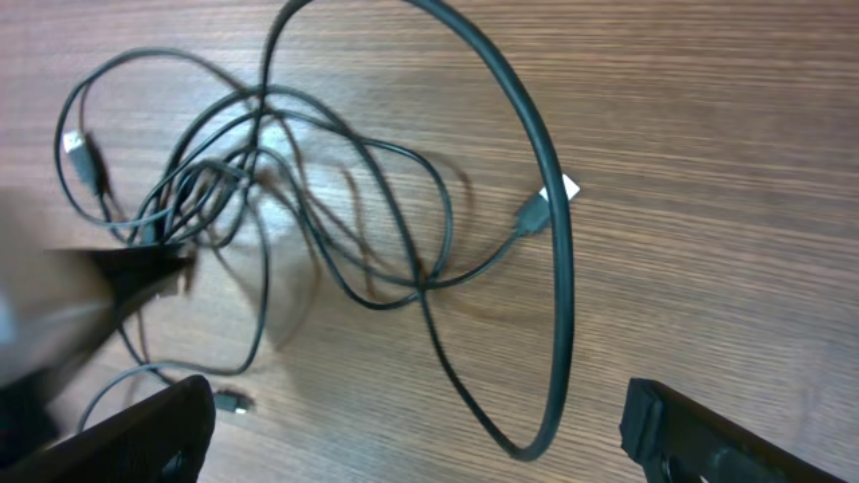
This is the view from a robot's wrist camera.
* **side shift to align with the small plug at column 532, row 215:** 5.1 centimetres to the right
* **forward gap from the jaw tips along the gripper's axis to the small plug at column 532, row 215:** 12.6 centimetres
